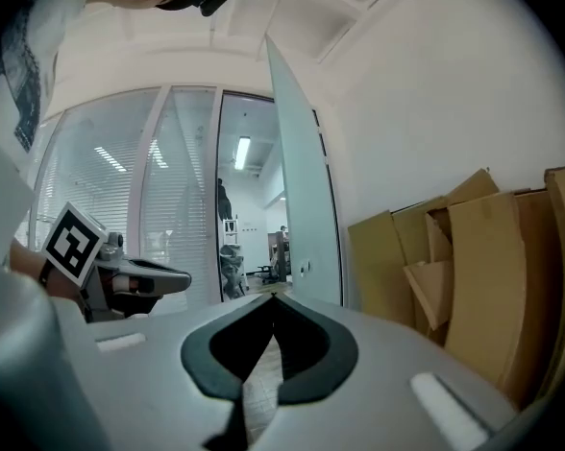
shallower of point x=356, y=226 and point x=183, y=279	point x=183, y=279
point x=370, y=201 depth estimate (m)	0.948
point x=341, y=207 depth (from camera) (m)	1.047
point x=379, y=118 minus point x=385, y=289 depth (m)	0.151
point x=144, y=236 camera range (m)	0.565
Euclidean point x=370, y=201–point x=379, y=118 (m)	0.634
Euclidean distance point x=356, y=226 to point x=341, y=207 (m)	0.226
